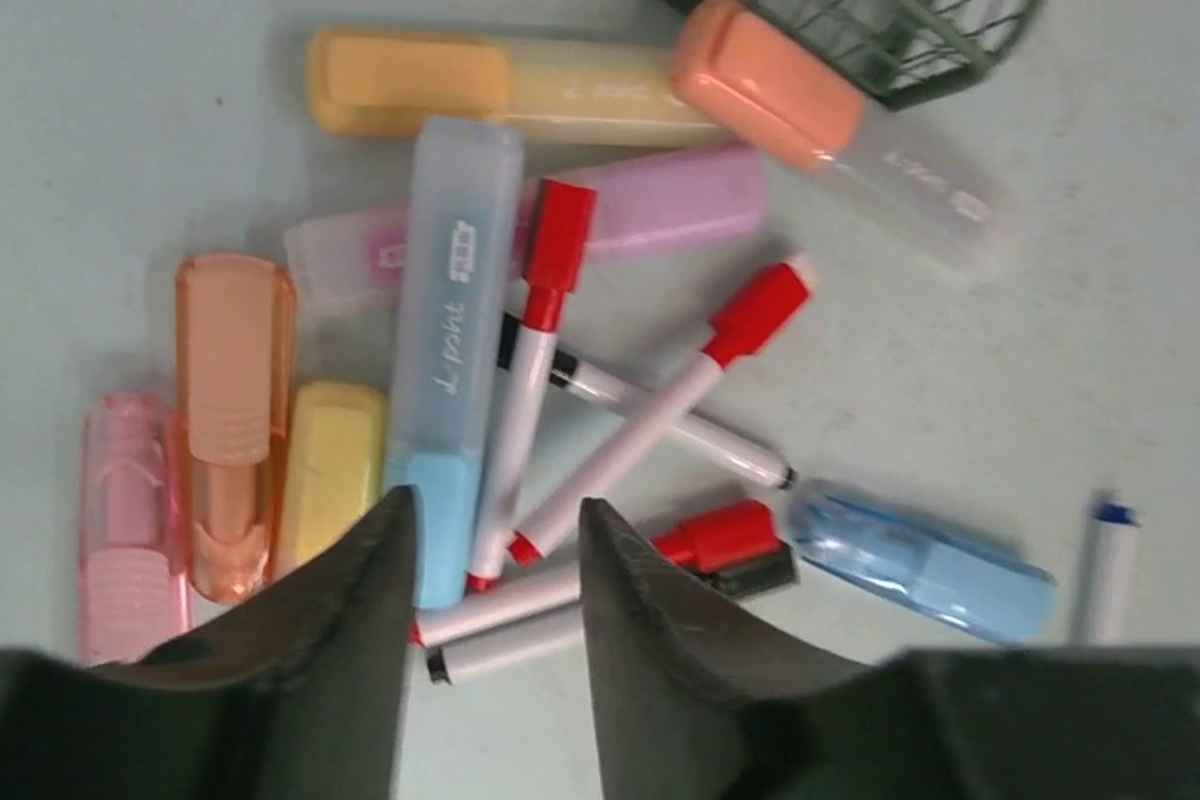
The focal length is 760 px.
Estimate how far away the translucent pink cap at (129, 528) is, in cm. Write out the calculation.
Actual size ≈ 2.2 cm
Endpoints: (82, 528), (172, 528)
Size in the image = 172 - 82 = 90 px
Distance = focal length × actual size / size in the image = 760 × 2.2 / 90 = 18.6 cm
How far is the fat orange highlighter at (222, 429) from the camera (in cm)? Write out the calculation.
Actual size ≈ 2.3 cm
Endpoints: (186, 429), (286, 429)
Size in the image = 286 - 186 = 100 px
Distance = focal length × actual size / size in the image = 760 × 2.3 / 100 = 17.5 cm
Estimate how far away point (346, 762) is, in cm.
8.1
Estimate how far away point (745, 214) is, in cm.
18.9
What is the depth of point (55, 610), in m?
0.19
